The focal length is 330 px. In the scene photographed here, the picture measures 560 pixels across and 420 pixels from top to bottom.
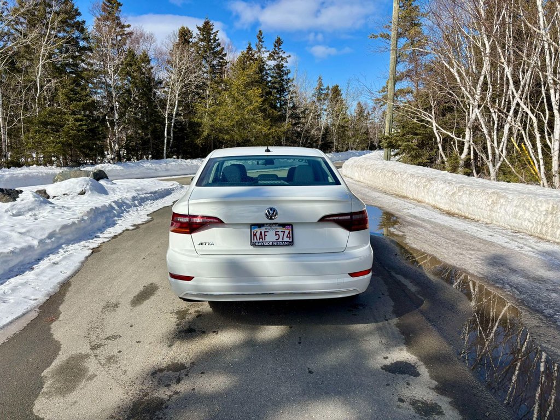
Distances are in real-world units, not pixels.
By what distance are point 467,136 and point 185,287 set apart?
1329 cm

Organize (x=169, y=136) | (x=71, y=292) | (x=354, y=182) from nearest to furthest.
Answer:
(x=71, y=292)
(x=354, y=182)
(x=169, y=136)

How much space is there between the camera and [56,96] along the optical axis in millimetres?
23594

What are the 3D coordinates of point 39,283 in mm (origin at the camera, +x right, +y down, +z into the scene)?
(-2888, 875, 3979)

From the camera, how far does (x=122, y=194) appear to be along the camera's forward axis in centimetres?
1008

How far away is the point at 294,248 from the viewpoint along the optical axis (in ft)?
9.16

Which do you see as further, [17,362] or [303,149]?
[303,149]

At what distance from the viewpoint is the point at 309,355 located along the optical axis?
2617 millimetres

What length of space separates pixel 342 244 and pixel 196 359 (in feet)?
4.87

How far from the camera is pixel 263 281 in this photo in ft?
9.05

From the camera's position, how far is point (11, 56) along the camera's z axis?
23453 mm

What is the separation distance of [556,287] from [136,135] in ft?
112

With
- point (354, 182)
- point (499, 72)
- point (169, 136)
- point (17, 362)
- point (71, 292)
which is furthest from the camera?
point (169, 136)

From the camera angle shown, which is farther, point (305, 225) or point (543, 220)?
point (543, 220)

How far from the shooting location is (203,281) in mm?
2785

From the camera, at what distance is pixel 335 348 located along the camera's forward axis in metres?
2.71

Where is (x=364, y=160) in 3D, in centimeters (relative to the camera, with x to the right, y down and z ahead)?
(411, -240, 1612)

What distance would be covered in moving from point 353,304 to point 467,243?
314cm

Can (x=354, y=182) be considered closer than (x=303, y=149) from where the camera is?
No

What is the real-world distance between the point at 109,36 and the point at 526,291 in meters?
29.4

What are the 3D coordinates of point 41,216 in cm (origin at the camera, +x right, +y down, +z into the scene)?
(-464, 12, 647)

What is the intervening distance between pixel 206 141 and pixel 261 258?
35619mm

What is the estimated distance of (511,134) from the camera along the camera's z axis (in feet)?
40.6
